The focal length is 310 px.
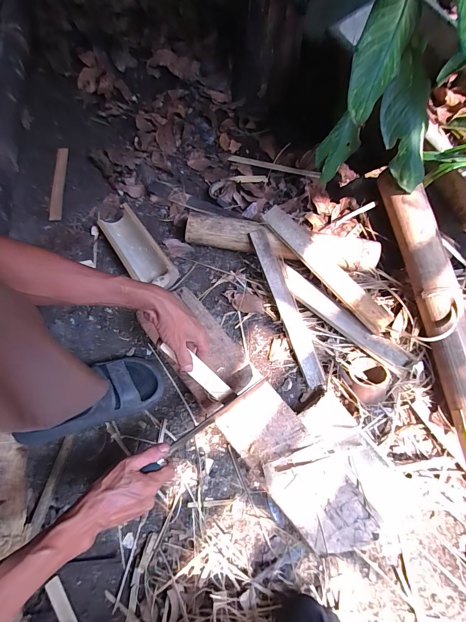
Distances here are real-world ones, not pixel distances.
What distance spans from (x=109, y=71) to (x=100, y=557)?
1313 mm

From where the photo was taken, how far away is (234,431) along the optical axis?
545 mm

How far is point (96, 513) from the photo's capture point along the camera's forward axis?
0.396 m

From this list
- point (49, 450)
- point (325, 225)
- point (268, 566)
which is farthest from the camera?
point (325, 225)

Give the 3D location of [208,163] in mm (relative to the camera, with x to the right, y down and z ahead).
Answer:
(-69, -420, 898)

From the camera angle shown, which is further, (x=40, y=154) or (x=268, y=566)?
(x=40, y=154)

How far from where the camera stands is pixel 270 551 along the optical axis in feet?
1.713

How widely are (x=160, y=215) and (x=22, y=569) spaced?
0.691 m

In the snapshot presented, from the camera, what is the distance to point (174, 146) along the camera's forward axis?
2.969ft

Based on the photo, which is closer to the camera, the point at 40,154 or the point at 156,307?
the point at 156,307

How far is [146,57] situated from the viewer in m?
1.096

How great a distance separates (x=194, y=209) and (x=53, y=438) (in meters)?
0.577

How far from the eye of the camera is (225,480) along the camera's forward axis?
561mm

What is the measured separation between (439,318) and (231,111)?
866mm

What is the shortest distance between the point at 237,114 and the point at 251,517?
109.0cm

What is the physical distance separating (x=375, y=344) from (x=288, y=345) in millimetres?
173

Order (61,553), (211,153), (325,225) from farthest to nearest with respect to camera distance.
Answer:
(211,153)
(325,225)
(61,553)

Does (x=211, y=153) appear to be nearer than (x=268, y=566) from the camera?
No

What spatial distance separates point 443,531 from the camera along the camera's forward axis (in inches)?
21.46

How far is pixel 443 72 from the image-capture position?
2.359 feet

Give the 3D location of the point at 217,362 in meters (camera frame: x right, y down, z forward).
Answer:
(-0.029, 0.097, 0.598)

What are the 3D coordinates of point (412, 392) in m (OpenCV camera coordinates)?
(0.367, 0.166, 0.640)

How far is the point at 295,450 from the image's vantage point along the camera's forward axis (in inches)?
21.00
